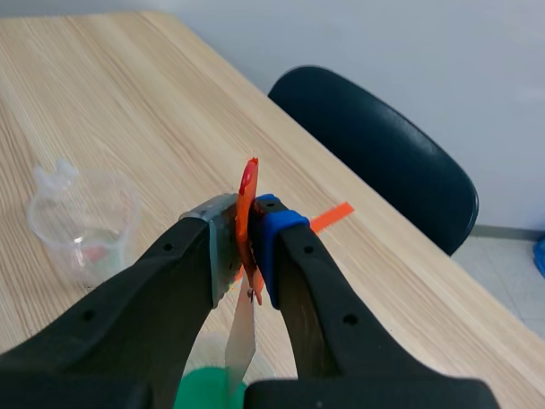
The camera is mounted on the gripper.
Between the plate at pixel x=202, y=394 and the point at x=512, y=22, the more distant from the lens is the point at x=512, y=22.
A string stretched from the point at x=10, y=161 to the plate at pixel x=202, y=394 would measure 37.2 centimeters.
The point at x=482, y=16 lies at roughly 84.2 centimeters from the camera.
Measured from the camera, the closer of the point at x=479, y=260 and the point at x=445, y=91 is the point at x=445, y=91.
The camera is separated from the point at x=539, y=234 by 163.5 centimeters.
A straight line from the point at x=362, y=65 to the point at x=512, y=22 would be 38.4 centimeters long.
